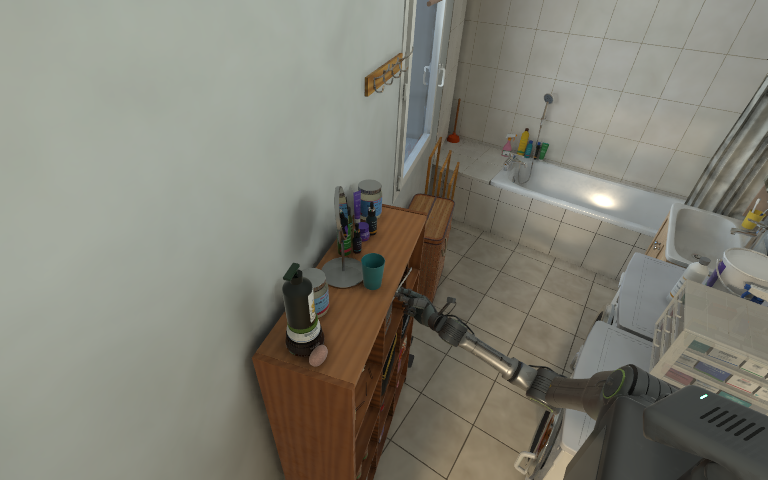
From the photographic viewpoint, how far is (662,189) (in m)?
3.239

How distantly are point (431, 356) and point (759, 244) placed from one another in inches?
76.79

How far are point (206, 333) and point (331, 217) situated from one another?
0.663 meters

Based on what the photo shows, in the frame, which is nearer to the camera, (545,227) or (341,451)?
(341,451)

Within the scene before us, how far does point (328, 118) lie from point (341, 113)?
0.341 feet

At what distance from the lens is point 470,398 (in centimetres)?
223.4

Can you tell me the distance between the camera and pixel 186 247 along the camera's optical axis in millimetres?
723

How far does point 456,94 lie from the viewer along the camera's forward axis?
12.599ft

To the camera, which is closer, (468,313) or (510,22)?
(468,313)

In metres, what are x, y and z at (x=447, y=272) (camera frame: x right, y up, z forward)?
(0.514, -0.263, 3.102)

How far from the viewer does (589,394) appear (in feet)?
2.835

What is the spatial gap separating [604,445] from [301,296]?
645 millimetres

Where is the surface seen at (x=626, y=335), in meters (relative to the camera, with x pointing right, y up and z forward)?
(0.989, -0.389, 1.563)

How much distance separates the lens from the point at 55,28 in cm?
44.2

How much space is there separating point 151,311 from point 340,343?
0.501m

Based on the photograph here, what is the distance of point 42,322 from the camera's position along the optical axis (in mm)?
500

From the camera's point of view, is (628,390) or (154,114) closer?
(154,114)

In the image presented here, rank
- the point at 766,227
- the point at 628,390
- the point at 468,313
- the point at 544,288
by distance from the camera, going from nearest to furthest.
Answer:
the point at 628,390 < the point at 766,227 < the point at 468,313 < the point at 544,288

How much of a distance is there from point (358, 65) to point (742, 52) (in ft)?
9.433

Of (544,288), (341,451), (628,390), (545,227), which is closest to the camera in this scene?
(628,390)

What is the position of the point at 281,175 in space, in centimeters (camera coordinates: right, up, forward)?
(-26.7, 16.8, 99.9)

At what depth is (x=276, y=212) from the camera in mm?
1015

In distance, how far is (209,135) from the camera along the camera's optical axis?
2.352 ft
